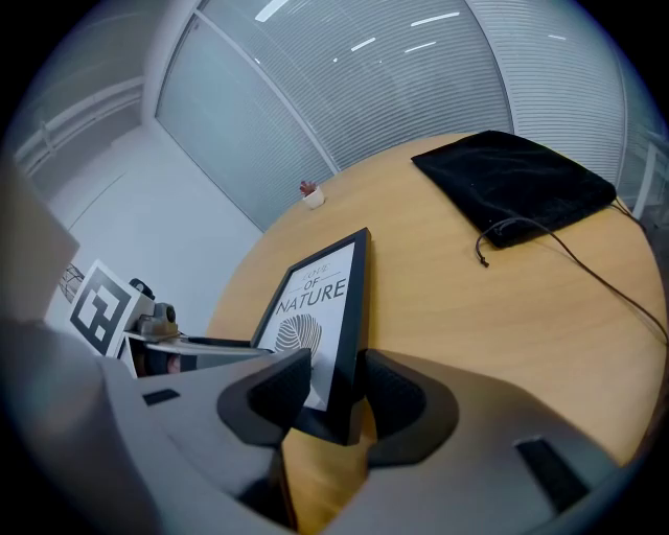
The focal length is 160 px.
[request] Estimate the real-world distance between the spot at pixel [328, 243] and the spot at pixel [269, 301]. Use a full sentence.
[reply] The distance separating the spot at pixel [328, 243] and the spot at pixel [269, 301] is roughly 14.6 centimeters.
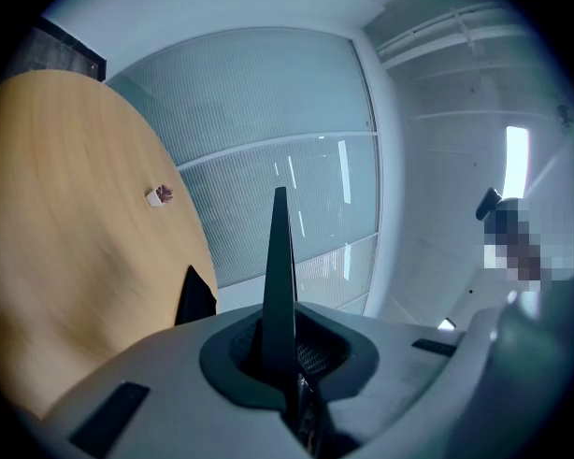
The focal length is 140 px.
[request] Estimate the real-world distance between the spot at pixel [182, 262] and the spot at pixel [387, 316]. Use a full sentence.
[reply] The distance separating the spot at pixel [182, 262] and the spot at pixel [387, 316] is roughly 407.1 centimeters.
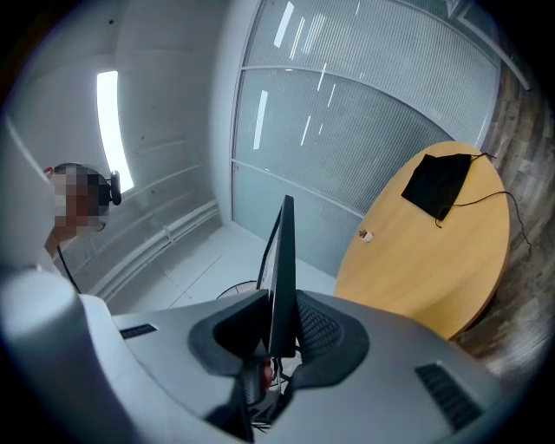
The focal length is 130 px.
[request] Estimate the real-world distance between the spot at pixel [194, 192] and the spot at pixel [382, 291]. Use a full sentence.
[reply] The distance separating the spot at pixel [194, 192] and the spot at pixel [382, 291] is roughly 303.8 centimeters.
